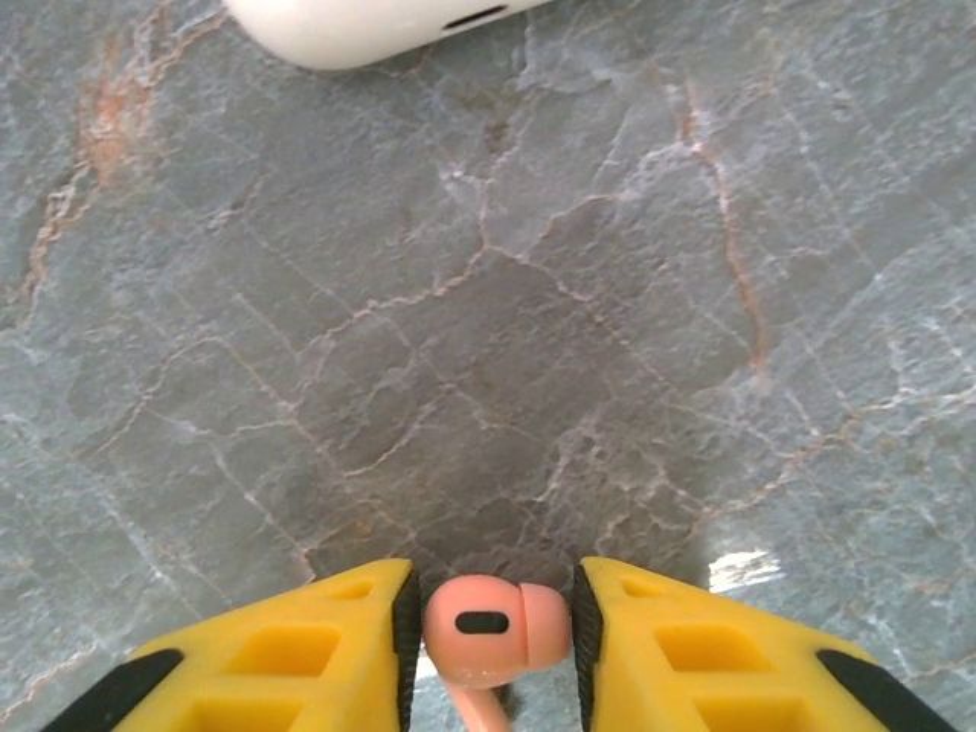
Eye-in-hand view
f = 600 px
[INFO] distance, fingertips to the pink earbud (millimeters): 9
